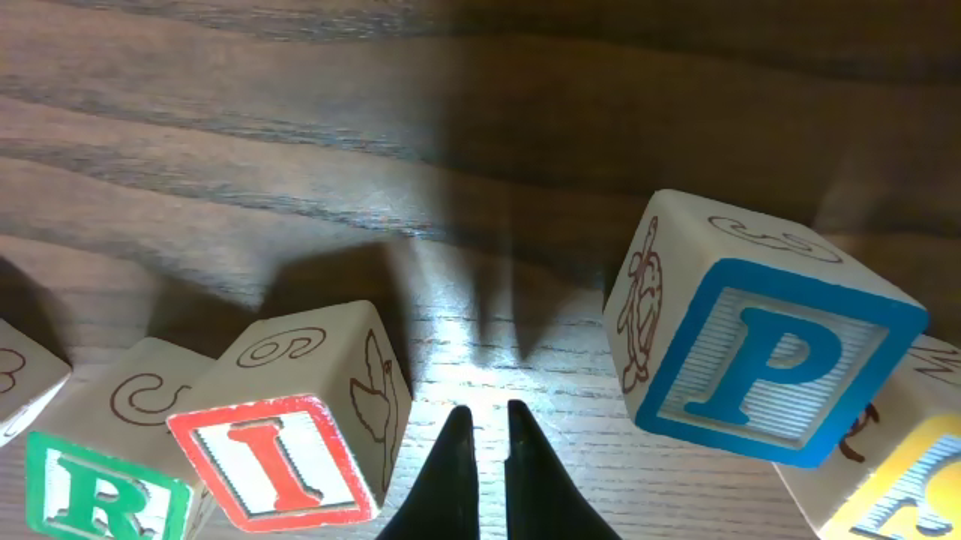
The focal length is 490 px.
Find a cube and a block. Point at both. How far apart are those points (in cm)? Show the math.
Cube: at (882, 492), depth ≈ 7.4 cm
Block: at (762, 332), depth ≈ 6.4 cm
Offset in the image plane ≈ 3.6 cm
Depth offset = 7.4 − 6.4 = 1.0 cm
Total distance = √(offset in the image plane² + depth offset²) = √(3.6² + 1.0²) = 3.7 cm
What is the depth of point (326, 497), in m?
0.085
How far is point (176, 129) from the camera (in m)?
0.090
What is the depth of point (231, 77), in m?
0.086
